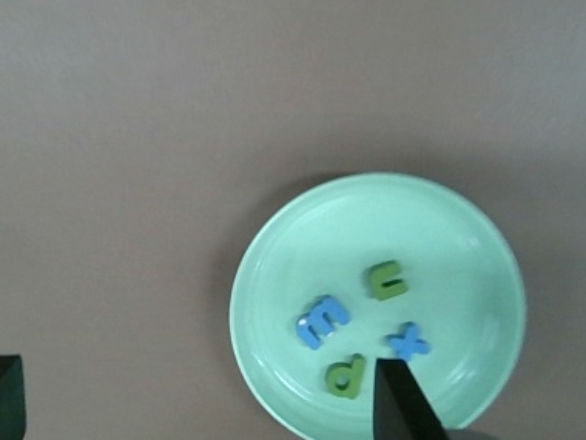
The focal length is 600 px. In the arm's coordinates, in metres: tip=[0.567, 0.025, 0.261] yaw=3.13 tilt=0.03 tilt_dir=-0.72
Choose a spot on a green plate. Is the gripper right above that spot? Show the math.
Green plate: at (463, 252)
Going straight down, the gripper lands at: (232, 227)
Offset right in the image ≈ 0.164 m
Offset up in the image ≈ -0.020 m
Image right, in the arm's axes = (cos(yaw), sin(yaw)) = (cos(3.13), sin(3.13)) = (-1.000, 0.012)
Image up, in the arm's axes = (-sin(yaw), cos(yaw)) = (-0.012, -1.000)
Move = offset right · image right + offset up · image up = 0.164 · (-1.000, 0.012) + (-0.020) · (-0.012, -1.000) = (-0.164, 0.022) m
Target = tip + move = (0.567, 0.025) + (-0.164, 0.022) = (0.403, 0.047) m
Distance to move = √((-0.164)² + 0.022²) = 0.165 m
Lined up (within 0.02 m)? 0.165 ≥ 0.02, so no
